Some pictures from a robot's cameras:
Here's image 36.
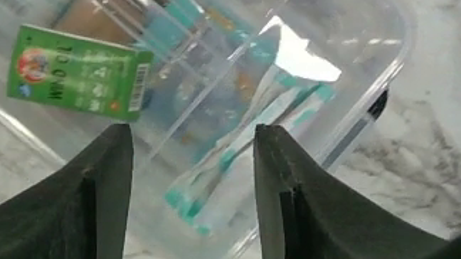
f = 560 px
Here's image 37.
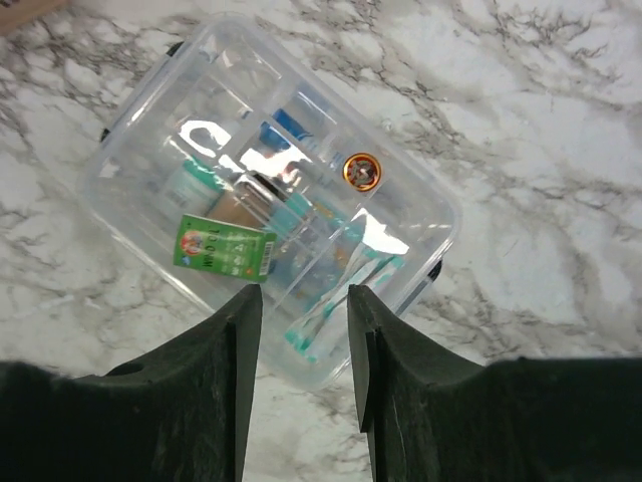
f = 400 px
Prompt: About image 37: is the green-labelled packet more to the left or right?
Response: left

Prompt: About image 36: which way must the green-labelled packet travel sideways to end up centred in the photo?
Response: right

